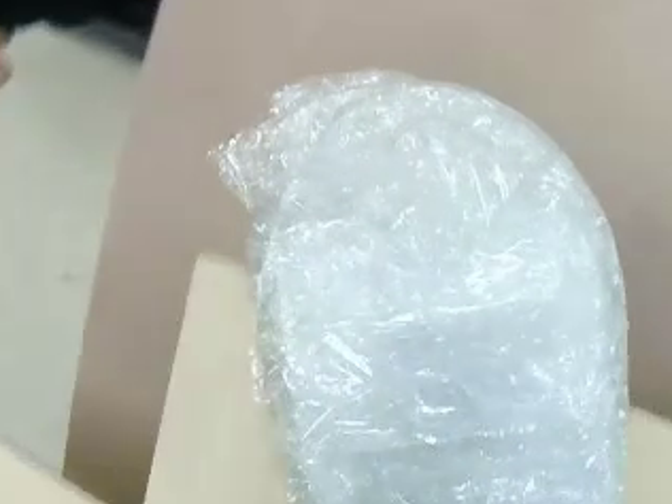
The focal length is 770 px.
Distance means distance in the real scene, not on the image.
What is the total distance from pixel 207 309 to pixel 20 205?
52.70 inches

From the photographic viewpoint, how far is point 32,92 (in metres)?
1.449

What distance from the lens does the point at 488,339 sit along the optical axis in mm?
106

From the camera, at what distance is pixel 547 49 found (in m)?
0.354

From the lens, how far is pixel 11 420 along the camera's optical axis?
5.092ft

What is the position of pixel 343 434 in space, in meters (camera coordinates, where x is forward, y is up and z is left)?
(0.110, -0.026, -0.001)

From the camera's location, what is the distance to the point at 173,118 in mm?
406

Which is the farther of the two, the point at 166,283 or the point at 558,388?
the point at 166,283

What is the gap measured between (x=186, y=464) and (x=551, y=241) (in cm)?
23.4

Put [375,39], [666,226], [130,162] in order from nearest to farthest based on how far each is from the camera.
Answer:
[666,226]
[375,39]
[130,162]

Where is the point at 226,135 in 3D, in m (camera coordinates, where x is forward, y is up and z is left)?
(0.398, 0.061, 0.057)

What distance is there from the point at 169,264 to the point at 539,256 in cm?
33.2

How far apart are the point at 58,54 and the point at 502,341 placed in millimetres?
1492

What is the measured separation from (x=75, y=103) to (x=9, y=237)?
311 mm

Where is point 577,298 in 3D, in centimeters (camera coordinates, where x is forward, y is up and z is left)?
(10.6, -0.6, -3.4)

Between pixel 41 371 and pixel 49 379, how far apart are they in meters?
0.027

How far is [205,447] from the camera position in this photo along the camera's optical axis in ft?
0.983

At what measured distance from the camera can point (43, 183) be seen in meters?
1.461

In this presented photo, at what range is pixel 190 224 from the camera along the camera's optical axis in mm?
410

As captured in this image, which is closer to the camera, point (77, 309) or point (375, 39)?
point (375, 39)

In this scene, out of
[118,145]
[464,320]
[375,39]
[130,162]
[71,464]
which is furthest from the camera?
[118,145]

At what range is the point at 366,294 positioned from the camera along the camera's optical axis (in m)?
0.108

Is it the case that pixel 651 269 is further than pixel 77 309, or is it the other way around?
pixel 77 309
